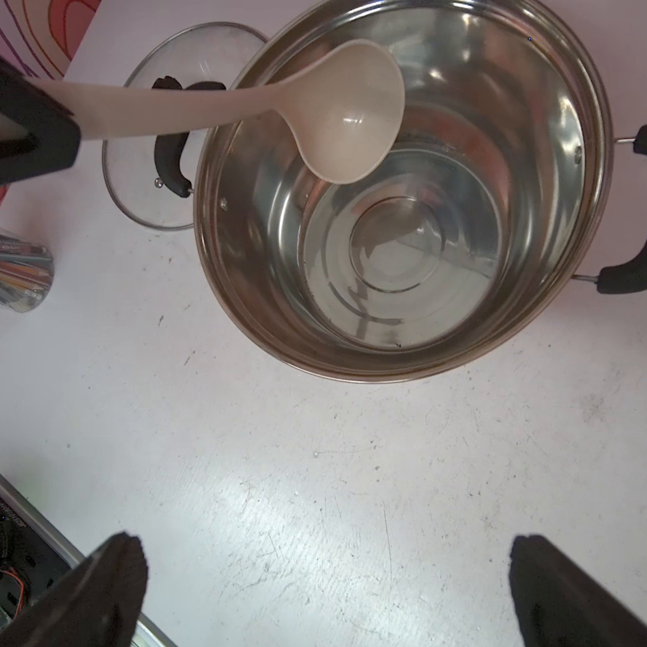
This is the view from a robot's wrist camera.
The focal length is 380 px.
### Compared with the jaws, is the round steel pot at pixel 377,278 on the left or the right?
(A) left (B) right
B

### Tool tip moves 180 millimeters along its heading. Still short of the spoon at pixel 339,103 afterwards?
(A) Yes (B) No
A

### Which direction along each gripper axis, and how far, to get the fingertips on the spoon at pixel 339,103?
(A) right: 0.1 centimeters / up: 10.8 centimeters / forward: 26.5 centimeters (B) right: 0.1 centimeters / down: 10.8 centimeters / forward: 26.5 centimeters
A

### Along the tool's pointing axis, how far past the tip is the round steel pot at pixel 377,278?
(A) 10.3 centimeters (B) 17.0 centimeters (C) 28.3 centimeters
C

